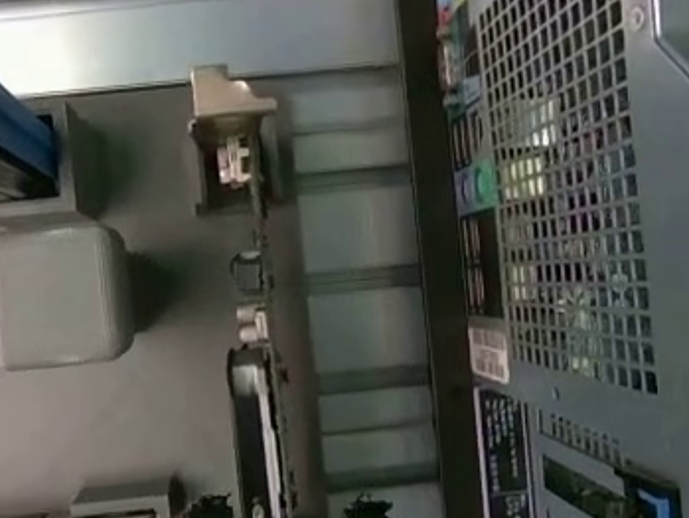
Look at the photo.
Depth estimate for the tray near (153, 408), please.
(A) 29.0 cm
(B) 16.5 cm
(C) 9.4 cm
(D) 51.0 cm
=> A
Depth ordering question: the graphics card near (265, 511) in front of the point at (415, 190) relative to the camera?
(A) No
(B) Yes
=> B
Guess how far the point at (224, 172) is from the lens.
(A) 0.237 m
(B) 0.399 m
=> A
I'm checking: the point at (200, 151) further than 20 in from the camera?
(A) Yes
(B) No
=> B
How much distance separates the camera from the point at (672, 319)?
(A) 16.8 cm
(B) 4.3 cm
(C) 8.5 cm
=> A
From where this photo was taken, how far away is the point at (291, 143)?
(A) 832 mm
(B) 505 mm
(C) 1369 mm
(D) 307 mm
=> D
